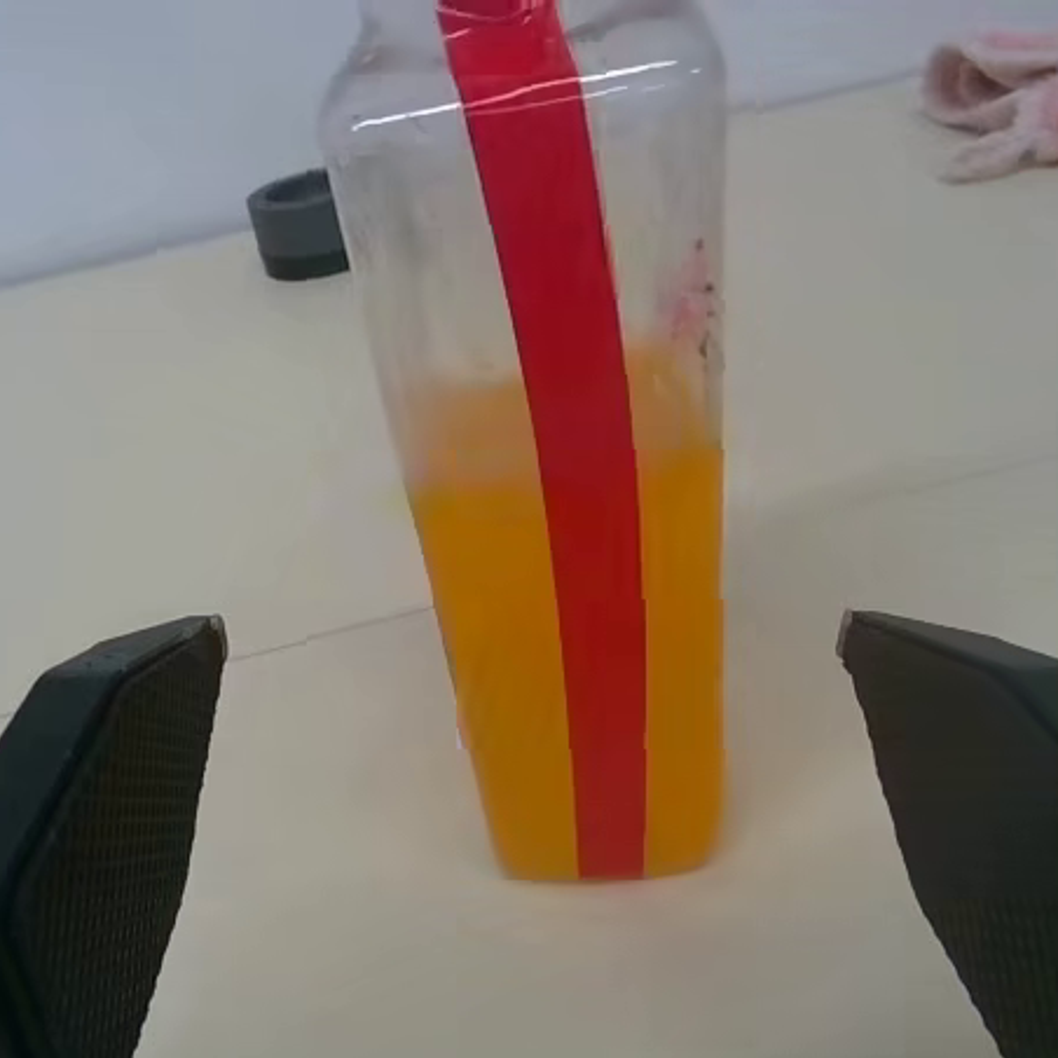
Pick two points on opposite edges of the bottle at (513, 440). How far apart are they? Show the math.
Physical span ≈ 4.0 cm
Opposite edges: (396, 440), (719, 440)
Apparent span = 719 - 396 = 323 px
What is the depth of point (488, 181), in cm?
9.8
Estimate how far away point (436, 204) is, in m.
0.10
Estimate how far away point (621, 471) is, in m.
0.12
